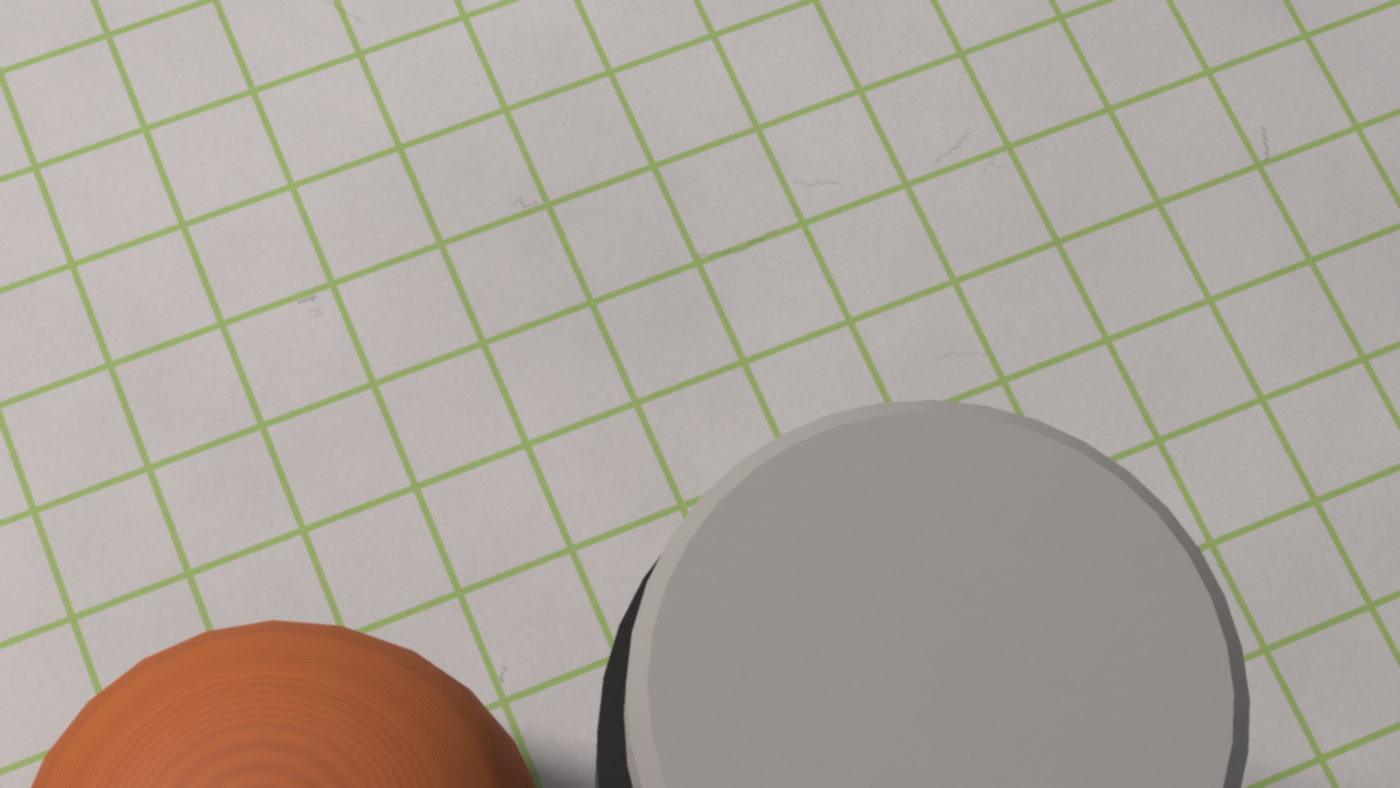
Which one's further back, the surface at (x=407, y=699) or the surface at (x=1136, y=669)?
That would be the surface at (x=407, y=699).

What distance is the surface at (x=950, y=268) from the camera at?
41.8 centimeters, roughly.

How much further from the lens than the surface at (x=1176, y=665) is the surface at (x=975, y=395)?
The surface at (x=975, y=395) sits 14.4 centimeters further back.

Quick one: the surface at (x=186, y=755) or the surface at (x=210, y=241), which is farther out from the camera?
The surface at (x=210, y=241) is farther.

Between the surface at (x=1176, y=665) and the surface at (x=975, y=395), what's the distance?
It's about 14.7 centimeters.

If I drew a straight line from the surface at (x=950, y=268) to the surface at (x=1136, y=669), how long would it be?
Somewhere around 15.9 centimeters.

